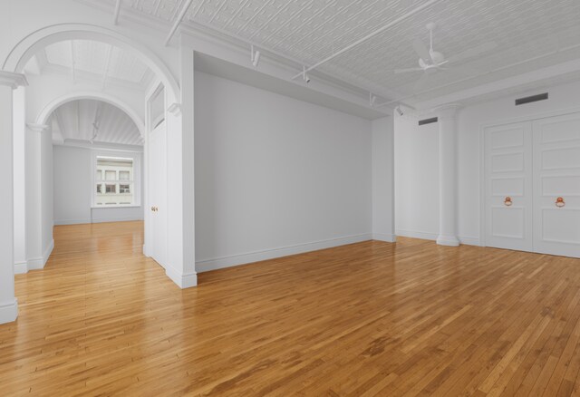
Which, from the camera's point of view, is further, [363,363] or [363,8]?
[363,8]

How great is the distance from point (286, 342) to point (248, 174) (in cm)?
319

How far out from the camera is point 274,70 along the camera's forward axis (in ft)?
15.0

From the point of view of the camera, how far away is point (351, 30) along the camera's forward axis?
3.89 meters

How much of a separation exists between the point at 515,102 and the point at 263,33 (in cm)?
559

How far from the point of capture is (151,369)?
1893mm

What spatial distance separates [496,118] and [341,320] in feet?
20.3

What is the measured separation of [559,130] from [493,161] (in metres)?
1.18

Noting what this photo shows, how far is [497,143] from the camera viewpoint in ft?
20.0

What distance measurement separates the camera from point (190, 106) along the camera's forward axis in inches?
146

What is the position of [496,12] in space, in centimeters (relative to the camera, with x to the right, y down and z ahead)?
(269, -243, 355)

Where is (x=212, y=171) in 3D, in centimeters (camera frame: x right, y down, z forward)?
(-128, -44, 448)

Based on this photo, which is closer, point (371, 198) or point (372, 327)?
point (372, 327)

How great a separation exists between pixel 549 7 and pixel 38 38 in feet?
19.6

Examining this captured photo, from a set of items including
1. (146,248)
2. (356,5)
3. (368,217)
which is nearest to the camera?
(356,5)

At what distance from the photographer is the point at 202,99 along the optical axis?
4.38m

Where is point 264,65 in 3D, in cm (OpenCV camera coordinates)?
(-42, -218, 445)

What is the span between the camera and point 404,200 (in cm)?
786

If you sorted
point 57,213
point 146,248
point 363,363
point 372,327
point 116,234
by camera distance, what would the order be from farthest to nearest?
1. point 57,213
2. point 116,234
3. point 146,248
4. point 372,327
5. point 363,363

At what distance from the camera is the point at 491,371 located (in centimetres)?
188

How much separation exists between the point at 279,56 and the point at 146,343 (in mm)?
4283

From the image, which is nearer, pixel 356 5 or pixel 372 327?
pixel 372 327

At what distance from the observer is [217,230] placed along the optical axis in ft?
14.9
